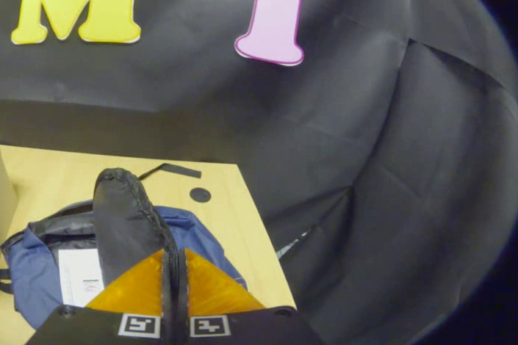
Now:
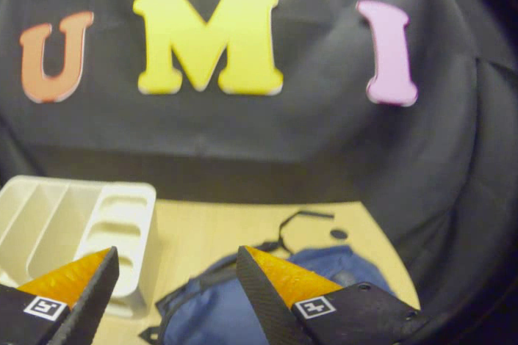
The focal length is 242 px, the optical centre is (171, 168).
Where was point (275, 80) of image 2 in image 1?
[132, 30]
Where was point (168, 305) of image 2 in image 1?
[8, 245]
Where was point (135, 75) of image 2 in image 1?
[10, 30]
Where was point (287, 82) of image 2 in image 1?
[147, 33]
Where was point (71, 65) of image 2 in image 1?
out of view
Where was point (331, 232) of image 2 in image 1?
[192, 190]
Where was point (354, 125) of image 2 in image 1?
[219, 79]
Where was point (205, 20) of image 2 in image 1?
out of view
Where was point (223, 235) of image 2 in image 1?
[80, 183]
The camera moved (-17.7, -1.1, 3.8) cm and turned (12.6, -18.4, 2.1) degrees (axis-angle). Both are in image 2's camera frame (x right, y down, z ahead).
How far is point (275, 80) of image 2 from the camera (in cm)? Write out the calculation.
Same point in image 1: (132, 30)
Lens distortion: too large to triangulate
Depth ≈ 49.6 cm
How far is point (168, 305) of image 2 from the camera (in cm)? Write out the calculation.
Same point in image 1: (8, 245)
Lens distortion: too large to triangulate
Depth ≈ 35.8 cm
